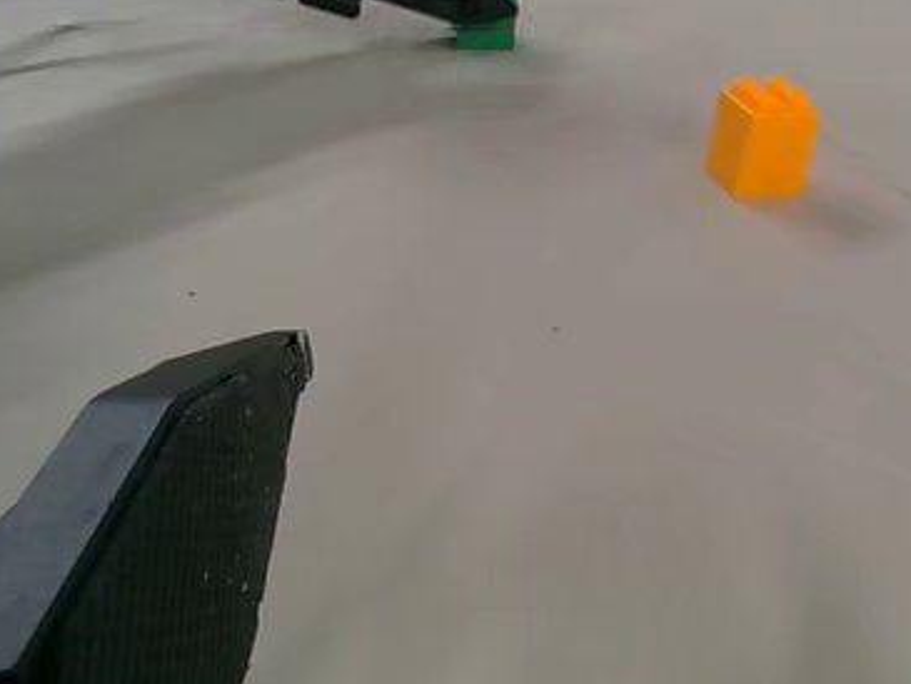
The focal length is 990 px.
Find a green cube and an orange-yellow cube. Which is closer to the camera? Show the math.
Green cube: pixel (487, 36), depth ~ 52.2 cm
Orange-yellow cube: pixel (759, 136), depth ~ 39.7 cm
Depths: 39.7 < 52.2
Closer: orange-yellow cube
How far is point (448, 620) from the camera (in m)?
0.219
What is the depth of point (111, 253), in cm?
33.6
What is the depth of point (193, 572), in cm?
7.3
